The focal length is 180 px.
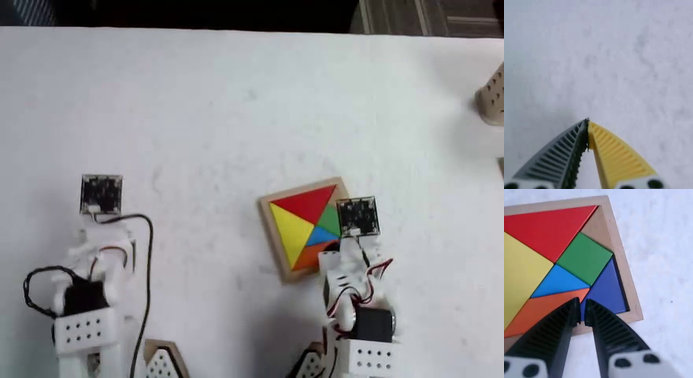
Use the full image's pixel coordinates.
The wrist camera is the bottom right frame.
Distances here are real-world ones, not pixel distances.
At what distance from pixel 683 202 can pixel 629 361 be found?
17.9cm

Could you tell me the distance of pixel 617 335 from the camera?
94mm

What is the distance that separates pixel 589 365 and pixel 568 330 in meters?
0.05

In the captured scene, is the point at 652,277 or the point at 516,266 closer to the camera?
the point at 516,266

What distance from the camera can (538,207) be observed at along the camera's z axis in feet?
0.52

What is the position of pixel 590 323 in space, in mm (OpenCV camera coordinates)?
(-5, 27, 118)

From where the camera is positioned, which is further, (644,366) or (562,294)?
(562,294)

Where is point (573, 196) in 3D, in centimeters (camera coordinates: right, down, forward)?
(-2.5, -8.6, 17.6)

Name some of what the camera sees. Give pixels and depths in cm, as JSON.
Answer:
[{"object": "red triangle", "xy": [544, 229], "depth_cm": 15.1}, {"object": "green square", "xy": [583, 257], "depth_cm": 14.7}, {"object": "square wooden tray", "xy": [544, 206], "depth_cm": 15.9}, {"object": "yellow triangle", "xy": [512, 268], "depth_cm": 14.0}, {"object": "dark blue triangle", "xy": [606, 287], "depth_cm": 14.4}, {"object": "light blue triangle", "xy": [560, 281], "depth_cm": 14.1}]

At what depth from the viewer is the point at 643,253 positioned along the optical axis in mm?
168

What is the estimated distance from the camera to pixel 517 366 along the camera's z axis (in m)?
0.07

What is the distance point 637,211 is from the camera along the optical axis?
0.591 feet

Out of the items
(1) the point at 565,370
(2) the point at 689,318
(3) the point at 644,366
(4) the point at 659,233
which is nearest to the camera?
(3) the point at 644,366

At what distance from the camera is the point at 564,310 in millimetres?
114

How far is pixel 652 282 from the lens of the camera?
0.16 meters

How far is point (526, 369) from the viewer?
7.1 centimetres

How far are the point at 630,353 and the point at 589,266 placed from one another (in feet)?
0.27

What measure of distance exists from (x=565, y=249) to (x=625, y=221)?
0.227 feet
